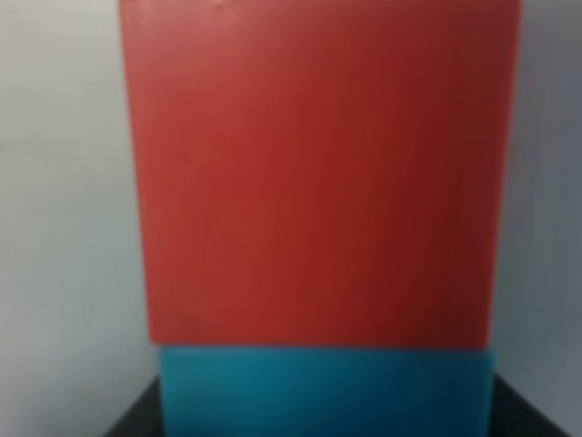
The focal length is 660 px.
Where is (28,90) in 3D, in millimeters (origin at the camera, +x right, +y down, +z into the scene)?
(-40, -20, 104)

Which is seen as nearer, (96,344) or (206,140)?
(206,140)

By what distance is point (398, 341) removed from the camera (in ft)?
0.274

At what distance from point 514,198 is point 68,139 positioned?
0.073 m

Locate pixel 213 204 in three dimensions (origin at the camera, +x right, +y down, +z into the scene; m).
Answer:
(-0.009, -0.002, 0.077)

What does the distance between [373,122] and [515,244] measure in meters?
0.052

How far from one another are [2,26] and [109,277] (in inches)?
1.69

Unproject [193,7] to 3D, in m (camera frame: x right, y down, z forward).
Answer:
(-0.010, -0.022, 0.071)

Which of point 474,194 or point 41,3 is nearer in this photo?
point 474,194

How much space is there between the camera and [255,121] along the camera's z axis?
7.3cm

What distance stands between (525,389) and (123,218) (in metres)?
0.077

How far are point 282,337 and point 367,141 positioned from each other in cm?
2.7

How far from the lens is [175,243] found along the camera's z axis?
0.080 meters

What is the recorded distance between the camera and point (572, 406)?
0.329ft

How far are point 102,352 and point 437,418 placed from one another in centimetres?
6.1

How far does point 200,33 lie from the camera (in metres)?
0.071

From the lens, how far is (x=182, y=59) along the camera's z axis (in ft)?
0.237

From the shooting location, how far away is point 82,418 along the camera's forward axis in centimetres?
9.8

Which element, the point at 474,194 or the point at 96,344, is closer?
the point at 474,194

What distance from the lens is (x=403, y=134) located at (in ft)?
0.240

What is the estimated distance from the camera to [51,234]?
0.367 feet
